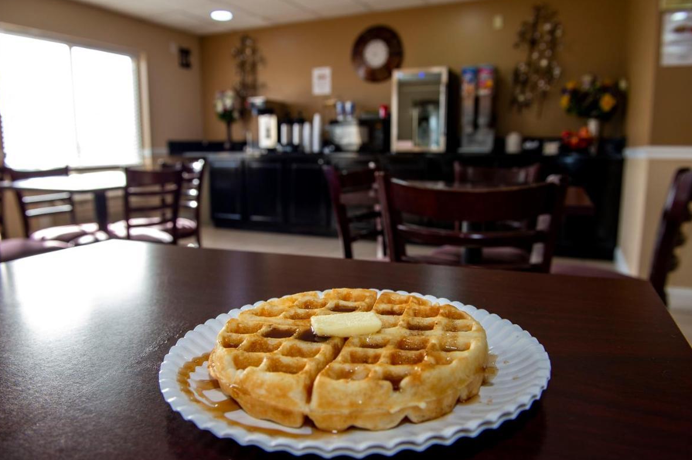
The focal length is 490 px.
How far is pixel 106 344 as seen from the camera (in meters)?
0.58

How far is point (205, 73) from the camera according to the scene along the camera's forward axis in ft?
23.7

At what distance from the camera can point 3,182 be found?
12.4 feet

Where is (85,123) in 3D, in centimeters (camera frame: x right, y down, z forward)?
(-301, -123, 568)

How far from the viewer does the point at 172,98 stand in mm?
6787

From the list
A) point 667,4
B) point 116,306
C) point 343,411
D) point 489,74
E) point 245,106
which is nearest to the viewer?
point 343,411

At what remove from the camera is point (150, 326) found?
637 millimetres

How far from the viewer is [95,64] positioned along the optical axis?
19.0 feet

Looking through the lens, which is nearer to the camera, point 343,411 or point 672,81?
point 343,411

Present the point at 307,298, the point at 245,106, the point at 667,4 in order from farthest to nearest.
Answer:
the point at 245,106
the point at 667,4
the point at 307,298

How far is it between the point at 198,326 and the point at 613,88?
16.9 feet

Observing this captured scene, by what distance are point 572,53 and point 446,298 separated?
17.4 ft

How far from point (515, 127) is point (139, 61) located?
185 inches

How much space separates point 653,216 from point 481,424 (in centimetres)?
361

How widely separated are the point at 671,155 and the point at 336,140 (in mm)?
3585

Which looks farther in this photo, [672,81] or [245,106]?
[245,106]

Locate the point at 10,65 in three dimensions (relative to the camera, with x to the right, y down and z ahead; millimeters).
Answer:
(-3326, -1631, 4885)

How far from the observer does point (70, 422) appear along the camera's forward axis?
15.8 inches

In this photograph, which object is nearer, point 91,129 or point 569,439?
point 569,439

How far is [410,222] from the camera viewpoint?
5.22 m

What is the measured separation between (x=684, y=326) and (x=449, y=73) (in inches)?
137

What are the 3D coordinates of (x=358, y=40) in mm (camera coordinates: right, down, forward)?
(159, -2334, 6088)

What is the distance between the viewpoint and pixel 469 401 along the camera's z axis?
1.30 ft
